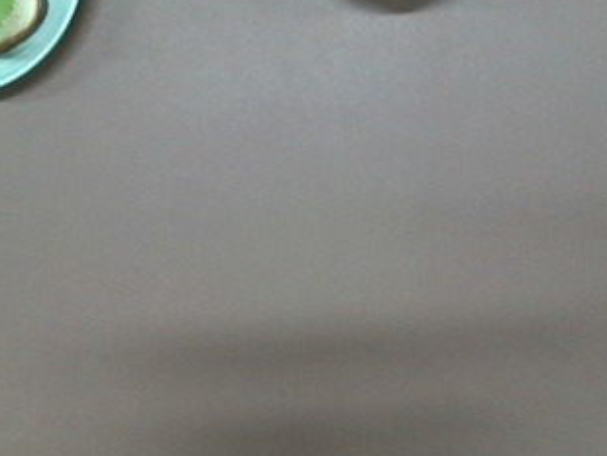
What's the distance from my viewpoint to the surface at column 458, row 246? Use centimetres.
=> About 55.5 centimetres from the camera.
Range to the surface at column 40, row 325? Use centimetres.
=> The surface at column 40, row 325 sits about 57.4 centimetres away.
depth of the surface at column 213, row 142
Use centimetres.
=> I'd say 55.6 centimetres.
